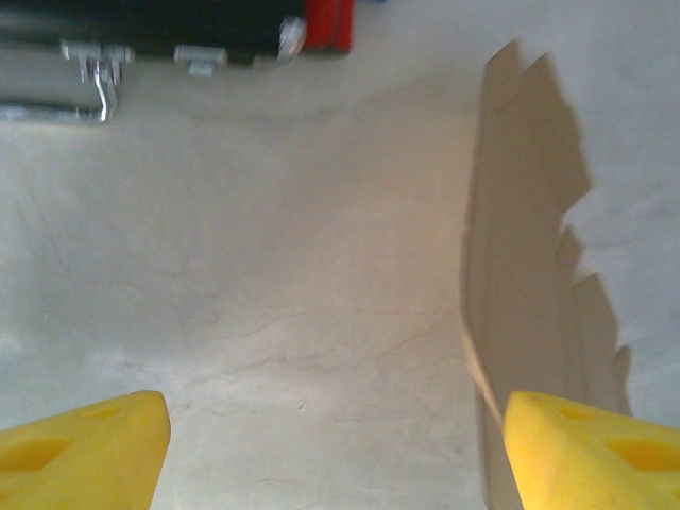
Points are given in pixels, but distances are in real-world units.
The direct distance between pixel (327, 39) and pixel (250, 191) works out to 10.7 centimeters.
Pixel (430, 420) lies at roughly 38.5 centimeters from the camera.
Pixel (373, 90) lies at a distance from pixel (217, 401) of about 25.5 centimeters.
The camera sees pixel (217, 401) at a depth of 31.6 centimeters.
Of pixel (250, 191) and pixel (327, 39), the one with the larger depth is pixel (250, 191).
